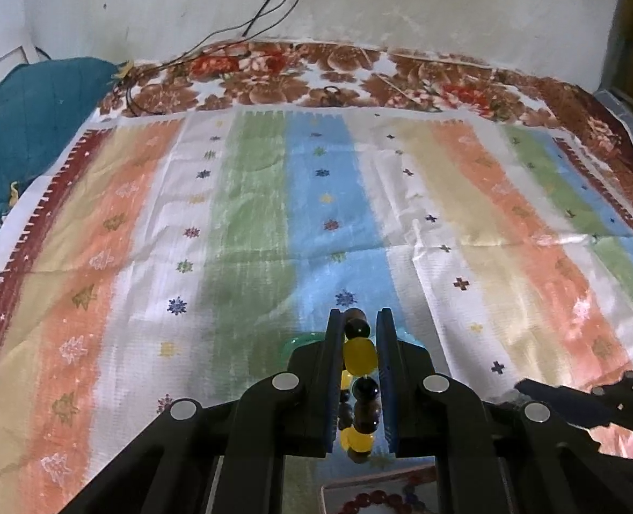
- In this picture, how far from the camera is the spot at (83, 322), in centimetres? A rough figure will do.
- 30 centimetres
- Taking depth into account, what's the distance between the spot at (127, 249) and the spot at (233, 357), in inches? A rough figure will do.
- 8 inches
